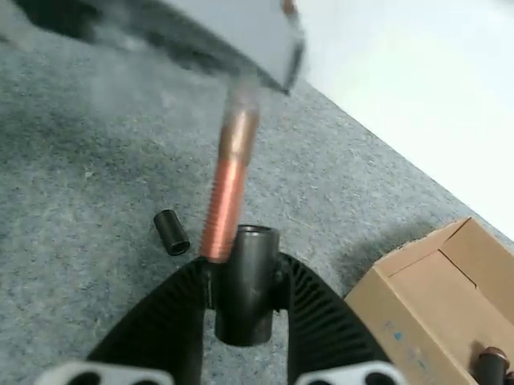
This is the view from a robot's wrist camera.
At its longest, the loose black sleeve located at <170, 233> measures roughly 38 millimetres.
To grasp the loose black sleeve located at <170, 233>, the gripper must open about 19 millimetres.
